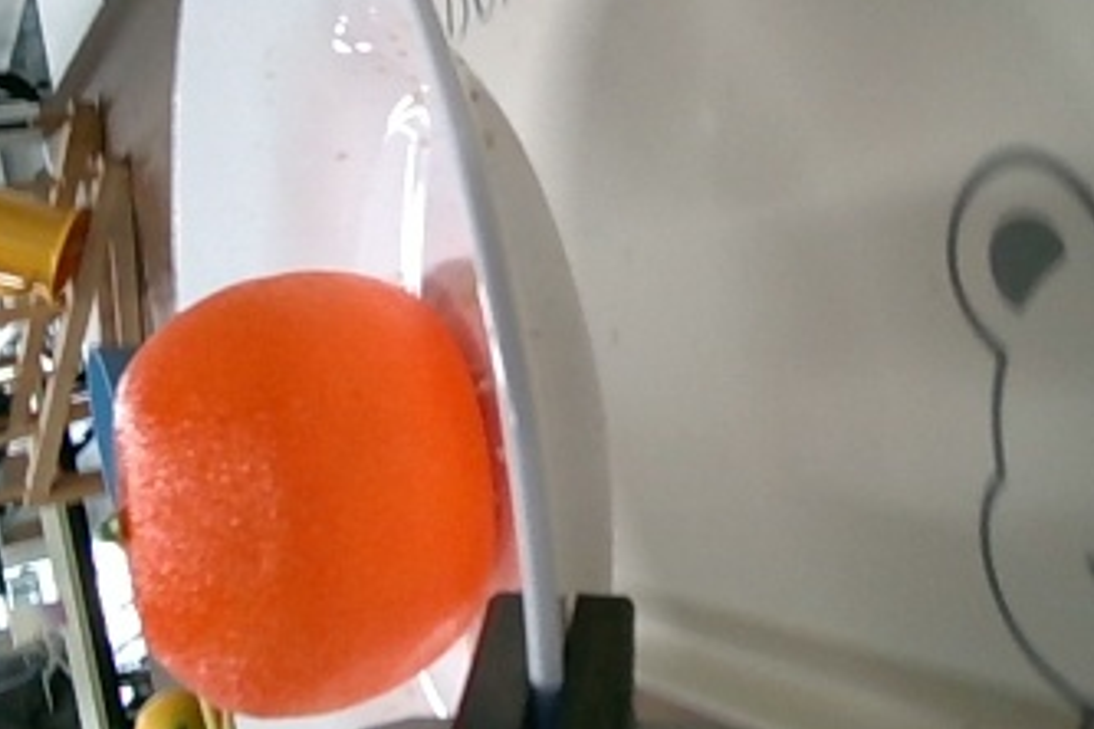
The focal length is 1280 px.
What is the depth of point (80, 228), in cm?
93.5
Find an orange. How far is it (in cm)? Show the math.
Location: (303, 444)
Opposite edges: (279, 278), (341, 707)
Size in the image = sqrt((341 - 279)^2 + (707 - 278)^2) = 433 px
True size: about 6.6 cm
Depth = focal length * true size / size in the image = 1280 * 6.6 / 433 = 19.5 cm
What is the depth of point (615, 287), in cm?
32.2
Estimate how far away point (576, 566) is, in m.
0.155
